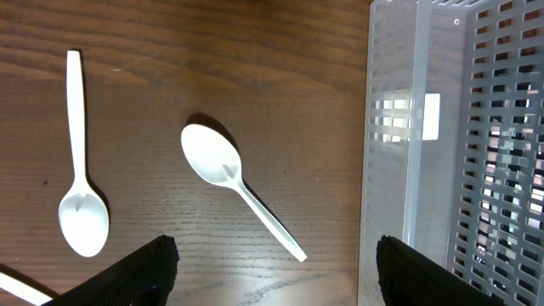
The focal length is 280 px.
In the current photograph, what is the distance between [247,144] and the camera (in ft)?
0.80

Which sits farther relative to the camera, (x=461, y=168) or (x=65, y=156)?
(x=461, y=168)

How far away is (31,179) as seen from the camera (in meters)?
0.22

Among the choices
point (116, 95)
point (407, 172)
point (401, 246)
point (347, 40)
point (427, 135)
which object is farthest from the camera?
point (427, 135)

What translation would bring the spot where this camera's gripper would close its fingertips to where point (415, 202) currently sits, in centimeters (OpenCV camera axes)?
(9.9, 0.1, 9.6)

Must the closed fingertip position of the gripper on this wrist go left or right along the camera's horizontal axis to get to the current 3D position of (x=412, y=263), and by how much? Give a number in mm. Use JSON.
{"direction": "right", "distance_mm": 38}

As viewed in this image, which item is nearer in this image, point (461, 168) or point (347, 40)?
point (347, 40)

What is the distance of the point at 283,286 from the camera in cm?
27.3

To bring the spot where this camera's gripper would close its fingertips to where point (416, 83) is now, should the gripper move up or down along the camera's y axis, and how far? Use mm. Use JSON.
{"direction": "up", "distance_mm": 82}

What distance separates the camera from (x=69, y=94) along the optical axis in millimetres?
213

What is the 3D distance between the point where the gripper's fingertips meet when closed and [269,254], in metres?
0.18

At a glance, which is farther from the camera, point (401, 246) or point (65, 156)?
point (65, 156)

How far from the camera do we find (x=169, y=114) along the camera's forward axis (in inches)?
9.04

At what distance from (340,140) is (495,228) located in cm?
15.9

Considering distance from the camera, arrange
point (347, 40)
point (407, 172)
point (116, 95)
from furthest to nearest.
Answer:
point (347, 40) > point (116, 95) > point (407, 172)

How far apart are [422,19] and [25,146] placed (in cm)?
30.8

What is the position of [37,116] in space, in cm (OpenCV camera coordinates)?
(-18.4, -2.9, 21.3)

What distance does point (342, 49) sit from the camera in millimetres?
247

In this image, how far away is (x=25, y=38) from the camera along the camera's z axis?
204mm

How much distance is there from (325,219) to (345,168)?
2.10 inches

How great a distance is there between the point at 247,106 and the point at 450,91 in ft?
0.66

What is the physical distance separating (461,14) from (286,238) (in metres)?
0.27

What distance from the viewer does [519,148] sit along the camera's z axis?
223 millimetres

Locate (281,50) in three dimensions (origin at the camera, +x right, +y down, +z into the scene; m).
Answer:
(0.007, -0.089, 0.238)

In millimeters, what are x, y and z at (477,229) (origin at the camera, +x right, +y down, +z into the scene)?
(196, 73, 263)

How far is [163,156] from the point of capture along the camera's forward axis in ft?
0.77

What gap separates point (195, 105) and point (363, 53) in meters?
0.16
